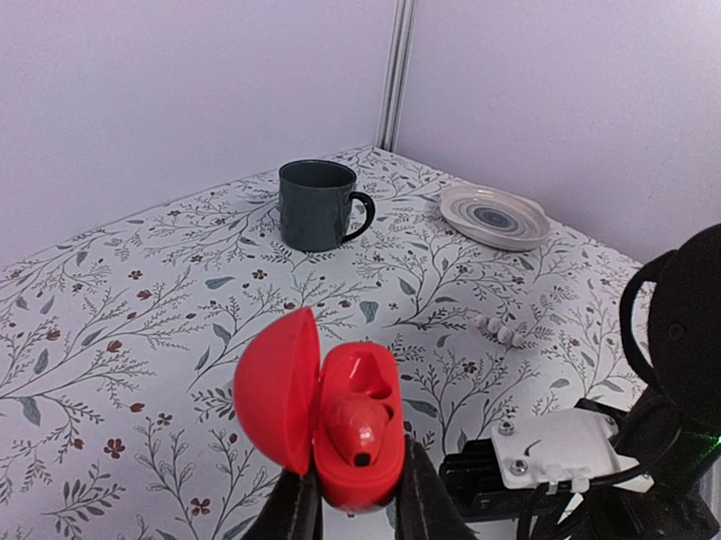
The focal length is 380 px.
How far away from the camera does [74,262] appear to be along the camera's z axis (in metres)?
0.379

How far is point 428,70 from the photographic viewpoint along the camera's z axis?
0.738 meters

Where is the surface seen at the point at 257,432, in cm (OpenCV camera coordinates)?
(-2.1, 3.6, 7.5)

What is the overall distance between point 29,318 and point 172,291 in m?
0.166

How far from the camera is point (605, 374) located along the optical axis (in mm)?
335

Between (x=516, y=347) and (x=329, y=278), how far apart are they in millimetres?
211

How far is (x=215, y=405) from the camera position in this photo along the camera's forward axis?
267mm

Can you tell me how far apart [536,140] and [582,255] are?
249 millimetres

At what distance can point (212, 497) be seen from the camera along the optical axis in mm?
207

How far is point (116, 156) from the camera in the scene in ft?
1.394

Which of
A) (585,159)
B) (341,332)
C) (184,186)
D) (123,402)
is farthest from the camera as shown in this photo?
(585,159)

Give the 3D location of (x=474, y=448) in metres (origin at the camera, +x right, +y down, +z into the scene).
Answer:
(0.051, 0.080, 0.150)

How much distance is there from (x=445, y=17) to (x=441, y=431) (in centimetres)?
75.3

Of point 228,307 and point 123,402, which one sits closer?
point 123,402

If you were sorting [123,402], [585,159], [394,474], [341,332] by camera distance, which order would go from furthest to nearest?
[585,159]
[341,332]
[123,402]
[394,474]

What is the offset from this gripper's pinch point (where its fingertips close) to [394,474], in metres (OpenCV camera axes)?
(0.008, -0.007, -0.020)

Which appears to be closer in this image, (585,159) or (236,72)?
(236,72)

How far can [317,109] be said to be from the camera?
671 mm

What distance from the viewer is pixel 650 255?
575 mm

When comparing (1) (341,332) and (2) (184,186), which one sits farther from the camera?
(2) (184,186)

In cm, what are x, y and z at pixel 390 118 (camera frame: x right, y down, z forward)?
(7.6, -33.4, 83.0)

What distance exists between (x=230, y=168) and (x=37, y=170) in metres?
0.304

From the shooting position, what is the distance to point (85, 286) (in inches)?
13.75

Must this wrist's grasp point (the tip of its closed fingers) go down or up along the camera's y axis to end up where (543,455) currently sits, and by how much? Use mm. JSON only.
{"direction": "down", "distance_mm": 28}

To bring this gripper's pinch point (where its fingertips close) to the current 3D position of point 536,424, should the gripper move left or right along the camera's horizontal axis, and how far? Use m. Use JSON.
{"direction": "right", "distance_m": 0.082}

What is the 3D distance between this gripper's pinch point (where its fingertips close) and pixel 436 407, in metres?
0.217

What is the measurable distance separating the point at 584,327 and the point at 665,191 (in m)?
0.367
